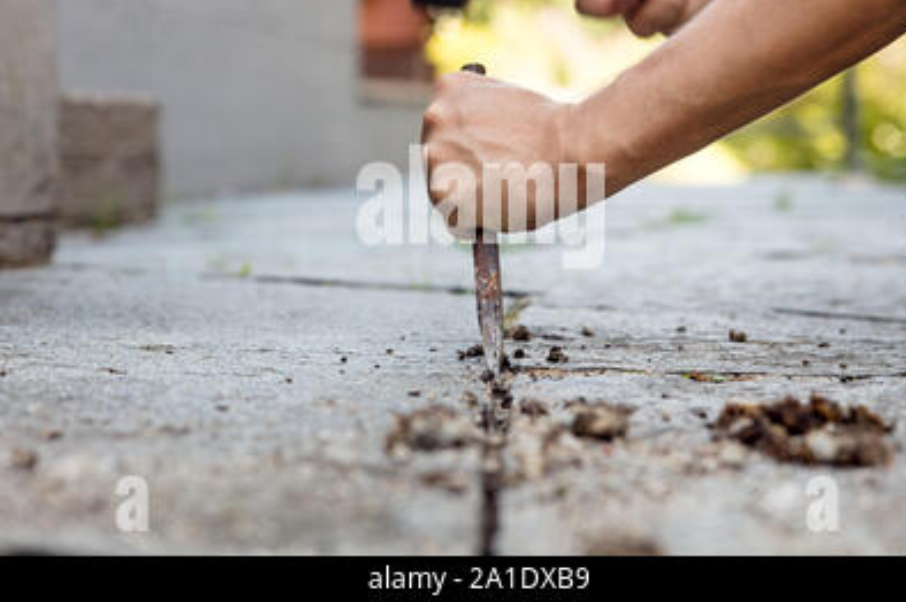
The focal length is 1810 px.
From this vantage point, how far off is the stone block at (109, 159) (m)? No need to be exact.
~2.0 meters
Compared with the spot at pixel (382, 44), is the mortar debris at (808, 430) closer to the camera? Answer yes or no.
yes
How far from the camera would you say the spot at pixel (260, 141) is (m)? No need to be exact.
~2.9 meters
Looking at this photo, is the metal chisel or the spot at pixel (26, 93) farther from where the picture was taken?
the spot at pixel (26, 93)
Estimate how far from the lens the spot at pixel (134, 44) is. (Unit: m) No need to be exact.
~2.4 meters
